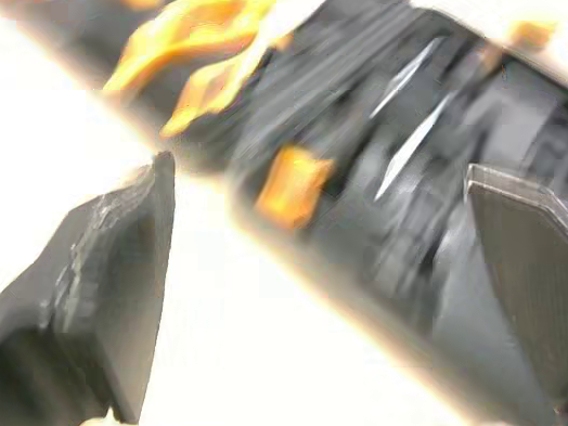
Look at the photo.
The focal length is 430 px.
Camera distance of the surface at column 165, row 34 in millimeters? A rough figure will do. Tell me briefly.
225 mm.
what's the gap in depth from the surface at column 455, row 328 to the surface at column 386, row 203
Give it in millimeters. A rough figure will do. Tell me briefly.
It's 28 mm farther away.
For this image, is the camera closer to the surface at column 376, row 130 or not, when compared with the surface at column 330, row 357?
no
